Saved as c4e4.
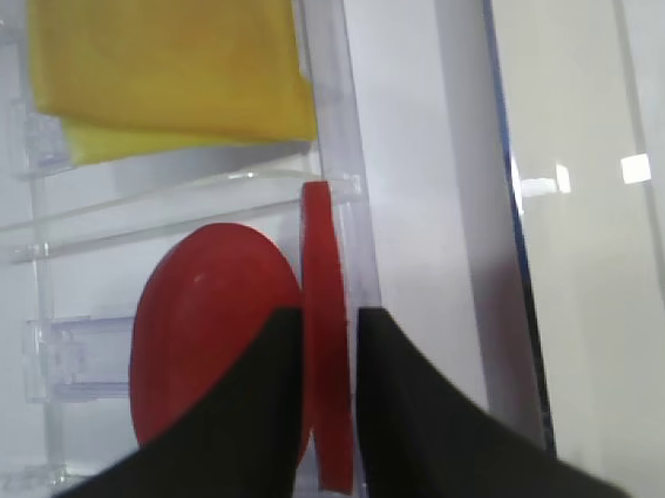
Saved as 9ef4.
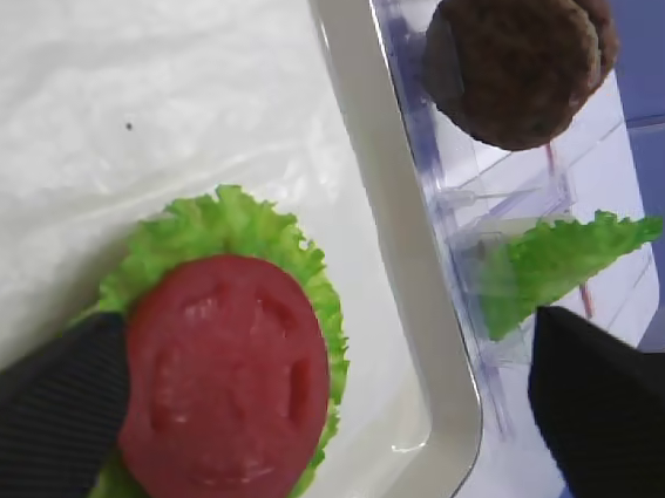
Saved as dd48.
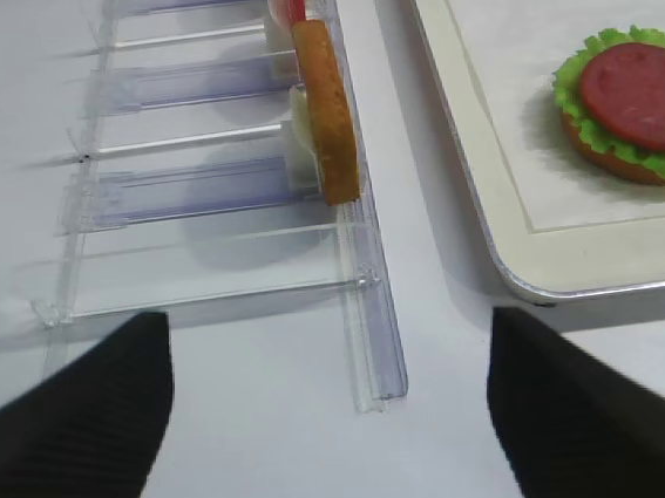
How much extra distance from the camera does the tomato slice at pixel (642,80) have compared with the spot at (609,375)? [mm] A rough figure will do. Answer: 247 mm.
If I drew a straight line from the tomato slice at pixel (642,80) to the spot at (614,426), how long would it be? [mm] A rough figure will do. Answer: 324 mm.
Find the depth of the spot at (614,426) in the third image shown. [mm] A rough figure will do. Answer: 75 mm.
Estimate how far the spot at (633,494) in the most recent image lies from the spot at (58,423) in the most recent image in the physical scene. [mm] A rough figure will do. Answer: 72 mm.
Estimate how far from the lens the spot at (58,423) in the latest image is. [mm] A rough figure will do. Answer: 77 mm.
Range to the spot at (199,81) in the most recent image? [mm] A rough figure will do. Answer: 407 mm.
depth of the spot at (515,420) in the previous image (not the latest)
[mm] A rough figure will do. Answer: 381 mm.
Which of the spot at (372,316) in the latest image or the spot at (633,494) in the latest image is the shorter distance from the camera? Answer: The spot at (633,494) in the latest image.
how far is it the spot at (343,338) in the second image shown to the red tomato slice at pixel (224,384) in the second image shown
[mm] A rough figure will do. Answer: 63 mm.
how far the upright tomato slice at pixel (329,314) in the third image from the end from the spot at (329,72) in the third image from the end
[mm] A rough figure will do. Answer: 120 mm.
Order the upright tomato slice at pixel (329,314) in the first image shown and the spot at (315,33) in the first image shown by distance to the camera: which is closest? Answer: The upright tomato slice at pixel (329,314) in the first image shown.
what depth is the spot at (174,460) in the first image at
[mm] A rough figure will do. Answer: 67 mm.
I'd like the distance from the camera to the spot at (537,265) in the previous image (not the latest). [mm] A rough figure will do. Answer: 321 mm.
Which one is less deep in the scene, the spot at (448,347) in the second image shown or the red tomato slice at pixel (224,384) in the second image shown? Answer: The red tomato slice at pixel (224,384) in the second image shown.
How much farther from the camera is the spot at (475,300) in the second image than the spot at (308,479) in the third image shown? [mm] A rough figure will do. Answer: 80 mm.
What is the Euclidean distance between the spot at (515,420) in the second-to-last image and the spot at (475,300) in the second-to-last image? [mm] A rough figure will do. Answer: 93 mm.
